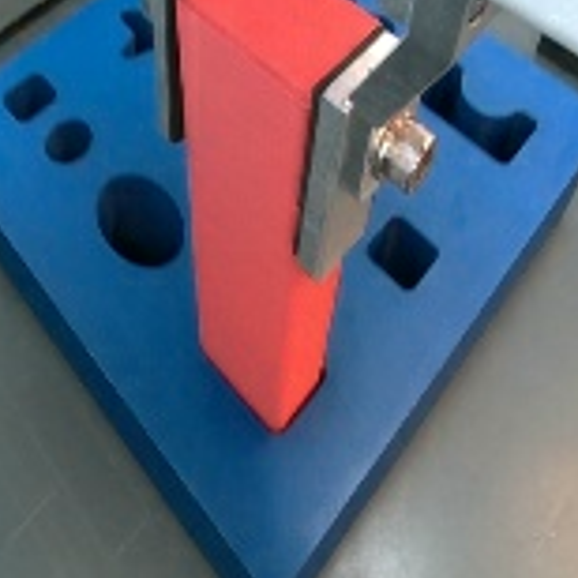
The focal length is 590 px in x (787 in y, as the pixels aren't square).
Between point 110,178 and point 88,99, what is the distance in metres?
0.04

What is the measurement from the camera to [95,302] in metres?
0.22

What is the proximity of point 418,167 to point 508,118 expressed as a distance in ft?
0.63

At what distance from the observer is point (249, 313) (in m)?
0.17

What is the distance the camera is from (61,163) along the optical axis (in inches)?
10.67

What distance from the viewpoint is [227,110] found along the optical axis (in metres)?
0.13

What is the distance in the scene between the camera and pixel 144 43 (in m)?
0.31

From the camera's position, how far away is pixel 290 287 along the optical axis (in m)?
0.15

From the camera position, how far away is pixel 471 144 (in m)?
0.27

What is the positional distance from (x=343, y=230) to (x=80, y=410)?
0.17 meters

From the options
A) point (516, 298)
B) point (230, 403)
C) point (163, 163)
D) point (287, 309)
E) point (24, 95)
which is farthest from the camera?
point (516, 298)

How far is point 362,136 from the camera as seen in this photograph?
0.366 feet

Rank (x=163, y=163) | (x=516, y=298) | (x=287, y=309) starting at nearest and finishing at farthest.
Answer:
1. (x=287, y=309)
2. (x=163, y=163)
3. (x=516, y=298)

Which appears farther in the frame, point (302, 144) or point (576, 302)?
point (576, 302)

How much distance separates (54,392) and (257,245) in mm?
153

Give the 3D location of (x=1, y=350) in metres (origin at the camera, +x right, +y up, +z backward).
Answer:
(-0.136, -0.022, -0.265)

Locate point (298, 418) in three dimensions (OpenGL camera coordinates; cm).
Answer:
(0.3, -3.4, -20.7)

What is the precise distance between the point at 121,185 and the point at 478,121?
0.545ft

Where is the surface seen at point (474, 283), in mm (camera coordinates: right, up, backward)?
(71, 2, -238)

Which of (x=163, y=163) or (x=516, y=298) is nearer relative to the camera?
(x=163, y=163)

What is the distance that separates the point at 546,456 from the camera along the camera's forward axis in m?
0.26

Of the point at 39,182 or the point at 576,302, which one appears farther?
the point at 576,302

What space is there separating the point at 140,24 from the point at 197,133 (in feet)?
0.62
